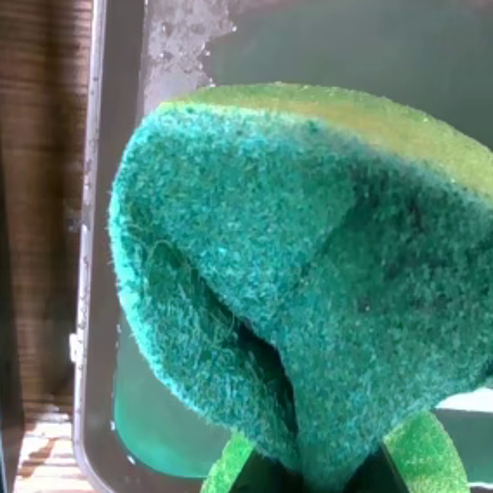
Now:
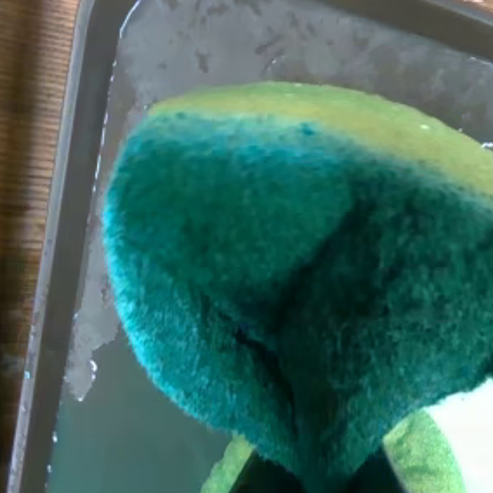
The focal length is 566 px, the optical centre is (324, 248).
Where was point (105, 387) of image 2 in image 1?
hidden
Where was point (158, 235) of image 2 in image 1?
moved
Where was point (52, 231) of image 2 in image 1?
[101, 72]
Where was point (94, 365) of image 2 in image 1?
hidden
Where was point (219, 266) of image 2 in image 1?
moved
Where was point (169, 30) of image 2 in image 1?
out of view
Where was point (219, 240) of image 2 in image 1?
moved
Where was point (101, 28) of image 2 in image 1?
out of view
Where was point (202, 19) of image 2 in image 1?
out of view
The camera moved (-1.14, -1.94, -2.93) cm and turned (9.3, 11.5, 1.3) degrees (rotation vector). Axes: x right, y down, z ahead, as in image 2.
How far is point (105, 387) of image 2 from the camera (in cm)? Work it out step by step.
Match in image 1: hidden, so can't triangulate
Depth ≈ 21.9 cm
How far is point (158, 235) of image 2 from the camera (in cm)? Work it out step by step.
Match in image 1: it moved, so can't triangulate
Depth ≈ 7.2 cm
